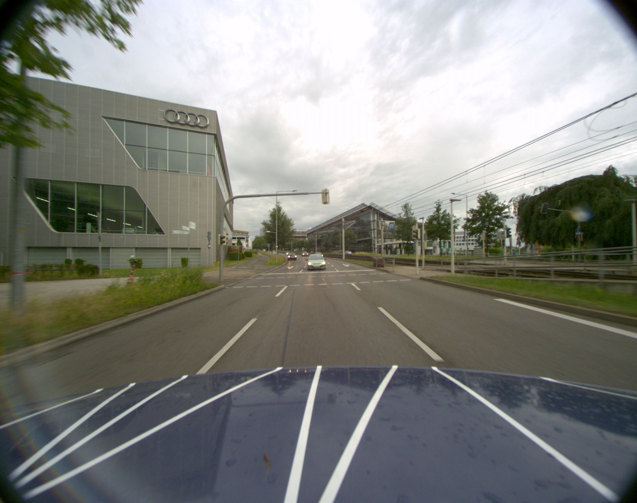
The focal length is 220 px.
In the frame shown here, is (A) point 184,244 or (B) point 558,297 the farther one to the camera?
(A) point 184,244

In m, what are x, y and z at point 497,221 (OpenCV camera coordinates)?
(28.04, -5.10, 35.25)

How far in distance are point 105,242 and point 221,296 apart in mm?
31264

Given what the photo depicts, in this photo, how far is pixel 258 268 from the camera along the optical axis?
24.4 m

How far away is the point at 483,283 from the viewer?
861 cm

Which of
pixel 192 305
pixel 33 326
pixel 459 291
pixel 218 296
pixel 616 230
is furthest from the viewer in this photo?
pixel 616 230

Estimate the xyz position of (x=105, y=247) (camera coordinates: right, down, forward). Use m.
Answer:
(-28.66, -0.85, 29.93)

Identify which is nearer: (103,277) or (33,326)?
(33,326)

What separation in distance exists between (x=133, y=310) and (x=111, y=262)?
32401 mm

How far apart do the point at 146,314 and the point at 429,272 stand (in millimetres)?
15998

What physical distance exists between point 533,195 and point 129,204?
7768cm

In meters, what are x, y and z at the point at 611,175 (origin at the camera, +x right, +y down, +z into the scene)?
(31.61, -8.44, 24.21)

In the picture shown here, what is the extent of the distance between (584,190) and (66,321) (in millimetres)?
41841

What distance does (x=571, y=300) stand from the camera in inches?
230

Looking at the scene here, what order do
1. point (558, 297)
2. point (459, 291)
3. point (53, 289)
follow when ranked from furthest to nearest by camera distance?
point (53, 289)
point (459, 291)
point (558, 297)

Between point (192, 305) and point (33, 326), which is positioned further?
point (192, 305)

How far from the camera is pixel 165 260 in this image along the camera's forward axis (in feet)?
105

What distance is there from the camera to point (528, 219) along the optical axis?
98.5 ft

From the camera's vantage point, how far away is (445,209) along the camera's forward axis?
43928 mm

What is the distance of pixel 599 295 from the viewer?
19.0 ft

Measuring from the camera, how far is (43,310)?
542 cm

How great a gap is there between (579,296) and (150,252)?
40.0 m

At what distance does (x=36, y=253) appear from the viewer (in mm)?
27807
